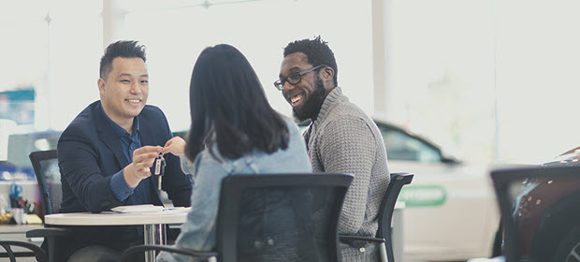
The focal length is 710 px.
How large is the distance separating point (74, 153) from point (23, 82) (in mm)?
6698

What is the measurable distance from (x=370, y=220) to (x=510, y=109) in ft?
19.3

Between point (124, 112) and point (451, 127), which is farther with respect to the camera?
point (451, 127)

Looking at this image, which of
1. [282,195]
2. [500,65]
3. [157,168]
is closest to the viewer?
[282,195]

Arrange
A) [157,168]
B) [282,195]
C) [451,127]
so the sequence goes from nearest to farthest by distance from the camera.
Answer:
[282,195], [157,168], [451,127]

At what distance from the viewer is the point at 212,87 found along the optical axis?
1861 mm

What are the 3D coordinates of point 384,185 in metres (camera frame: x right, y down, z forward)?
(0.35, 0.20, 2.61)

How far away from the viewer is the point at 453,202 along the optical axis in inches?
237

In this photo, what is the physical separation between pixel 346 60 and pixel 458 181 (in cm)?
260

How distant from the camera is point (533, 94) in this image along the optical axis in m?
8.20

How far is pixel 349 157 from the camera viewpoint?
8.13ft

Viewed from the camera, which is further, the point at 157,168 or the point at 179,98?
the point at 179,98

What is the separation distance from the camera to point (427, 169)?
6.09 meters

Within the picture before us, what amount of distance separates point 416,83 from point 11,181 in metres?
8.21

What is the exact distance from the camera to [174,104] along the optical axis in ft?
28.1

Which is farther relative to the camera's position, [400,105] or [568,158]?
[400,105]

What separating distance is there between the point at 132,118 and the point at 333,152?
919 mm

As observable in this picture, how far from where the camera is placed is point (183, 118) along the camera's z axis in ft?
28.1

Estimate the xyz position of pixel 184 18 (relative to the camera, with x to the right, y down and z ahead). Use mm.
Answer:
(-1294, -1386, 8727)

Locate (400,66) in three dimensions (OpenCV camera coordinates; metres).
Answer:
(1.27, -0.73, 8.12)

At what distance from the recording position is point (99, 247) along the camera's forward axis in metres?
2.74

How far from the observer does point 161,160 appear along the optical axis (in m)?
2.58

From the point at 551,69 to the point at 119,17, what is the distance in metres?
5.20
